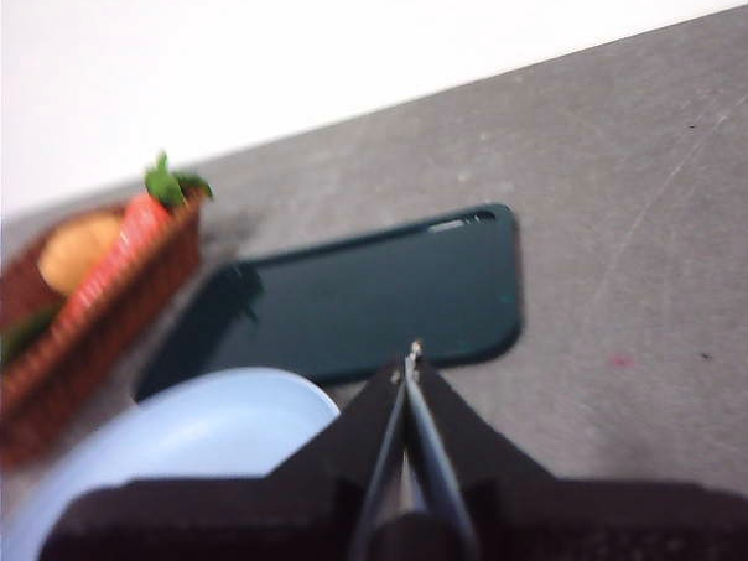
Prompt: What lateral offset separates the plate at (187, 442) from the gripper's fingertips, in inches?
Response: 5.1 to the left

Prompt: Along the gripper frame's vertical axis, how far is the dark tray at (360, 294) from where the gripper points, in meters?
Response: 0.093 down

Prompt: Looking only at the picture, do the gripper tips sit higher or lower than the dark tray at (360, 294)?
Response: Lower.

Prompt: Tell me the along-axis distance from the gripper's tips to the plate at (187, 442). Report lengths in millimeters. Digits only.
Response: 166

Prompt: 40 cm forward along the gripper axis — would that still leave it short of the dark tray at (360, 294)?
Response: No.

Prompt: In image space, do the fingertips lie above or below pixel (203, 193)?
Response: Below.

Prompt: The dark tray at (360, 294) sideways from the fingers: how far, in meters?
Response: 0.033 to the left

